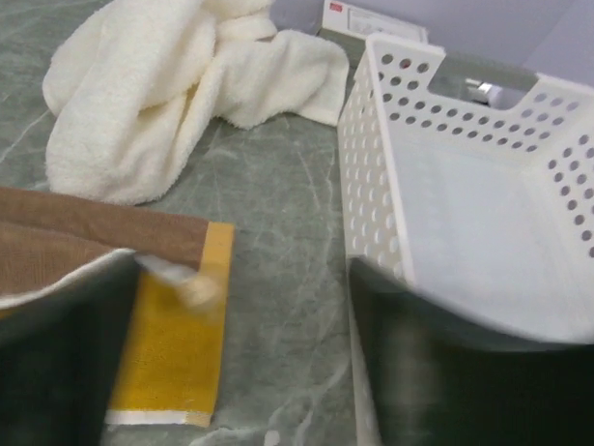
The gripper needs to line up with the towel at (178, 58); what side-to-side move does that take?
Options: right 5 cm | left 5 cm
left 5 cm
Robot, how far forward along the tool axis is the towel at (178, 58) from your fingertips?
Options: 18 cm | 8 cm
18 cm
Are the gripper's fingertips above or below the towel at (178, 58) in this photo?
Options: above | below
below
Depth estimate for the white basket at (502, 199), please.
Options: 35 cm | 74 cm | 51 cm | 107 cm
35 cm
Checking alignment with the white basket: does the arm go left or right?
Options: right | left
right
